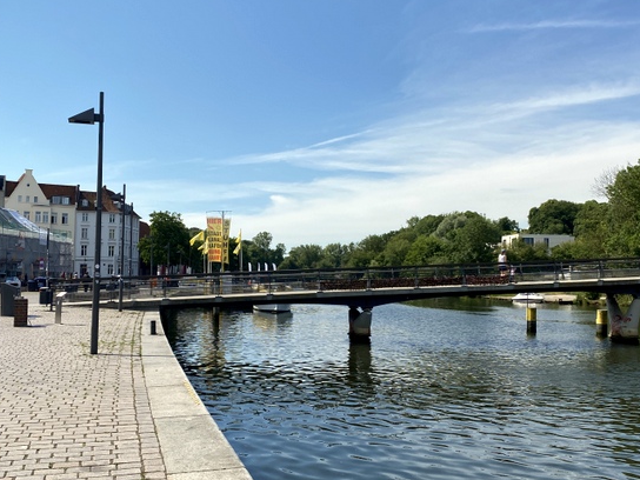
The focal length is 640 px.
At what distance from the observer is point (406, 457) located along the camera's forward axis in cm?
1165

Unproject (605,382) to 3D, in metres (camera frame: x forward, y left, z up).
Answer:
(22.11, -9.34, -4.72)

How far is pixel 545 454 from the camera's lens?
12278 mm

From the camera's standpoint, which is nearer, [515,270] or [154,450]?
[154,450]

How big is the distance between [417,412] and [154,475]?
10776 millimetres

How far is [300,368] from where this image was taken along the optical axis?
2379cm

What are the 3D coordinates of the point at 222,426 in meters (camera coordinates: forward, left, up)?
(13.61, 2.08, -3.98)

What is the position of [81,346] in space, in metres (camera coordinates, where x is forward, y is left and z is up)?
(17.16, 6.52, -2.92)

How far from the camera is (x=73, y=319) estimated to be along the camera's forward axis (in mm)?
26314

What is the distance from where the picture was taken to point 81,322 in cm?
2467

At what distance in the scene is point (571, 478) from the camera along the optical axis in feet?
35.6

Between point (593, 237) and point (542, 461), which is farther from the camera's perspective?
point (593, 237)

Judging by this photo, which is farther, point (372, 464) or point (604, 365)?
point (604, 365)

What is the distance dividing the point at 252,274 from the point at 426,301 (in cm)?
5441

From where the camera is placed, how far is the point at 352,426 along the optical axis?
14230 millimetres

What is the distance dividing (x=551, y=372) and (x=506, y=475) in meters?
14.9

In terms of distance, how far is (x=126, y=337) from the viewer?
19756 mm

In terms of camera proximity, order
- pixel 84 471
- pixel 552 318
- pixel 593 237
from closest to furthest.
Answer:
pixel 84 471
pixel 552 318
pixel 593 237

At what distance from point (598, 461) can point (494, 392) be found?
7544 millimetres

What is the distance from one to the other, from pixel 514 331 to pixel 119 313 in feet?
83.7

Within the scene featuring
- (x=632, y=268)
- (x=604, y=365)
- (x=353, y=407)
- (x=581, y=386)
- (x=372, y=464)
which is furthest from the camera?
(x=632, y=268)

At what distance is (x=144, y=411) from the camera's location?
30.5 ft

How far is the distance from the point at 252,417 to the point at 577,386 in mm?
11630
